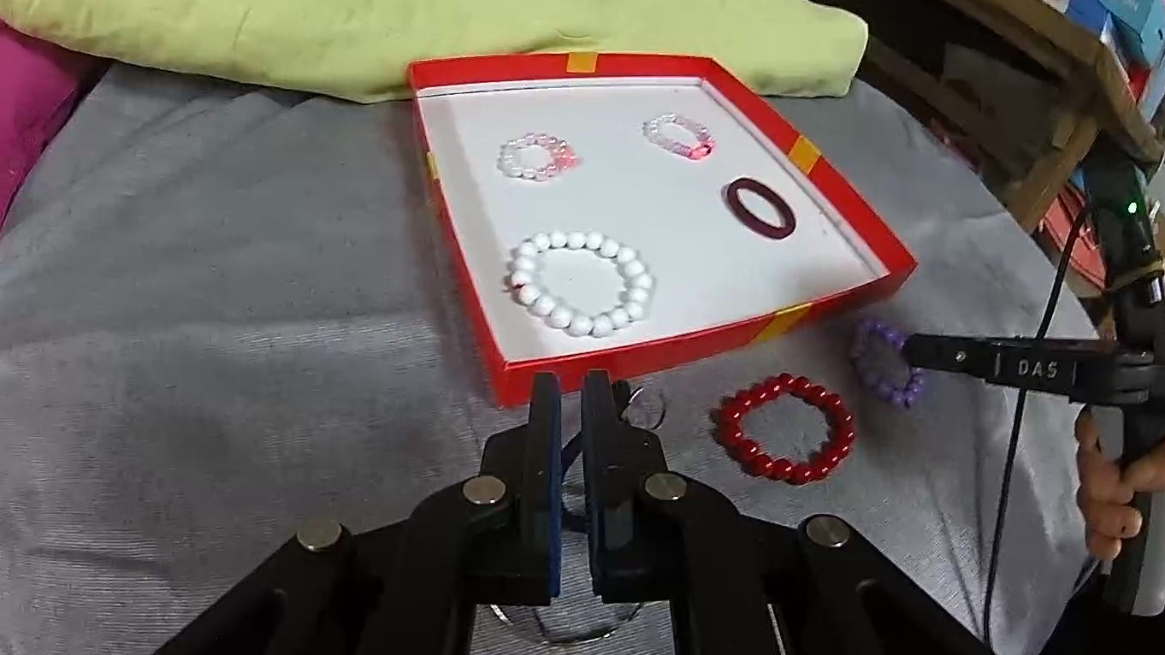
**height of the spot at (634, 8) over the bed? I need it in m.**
0.059

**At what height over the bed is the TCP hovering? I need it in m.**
0.074

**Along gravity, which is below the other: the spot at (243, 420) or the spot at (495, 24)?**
spot at (243, 420)

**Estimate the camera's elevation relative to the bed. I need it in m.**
0.187

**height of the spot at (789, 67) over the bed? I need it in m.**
0.039

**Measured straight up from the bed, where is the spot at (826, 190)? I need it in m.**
0.020

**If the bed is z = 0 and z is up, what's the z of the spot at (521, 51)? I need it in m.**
0.032

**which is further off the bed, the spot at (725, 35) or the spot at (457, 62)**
spot at (725, 35)

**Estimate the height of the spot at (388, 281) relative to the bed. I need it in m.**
0.000

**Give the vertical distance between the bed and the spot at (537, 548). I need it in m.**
0.109

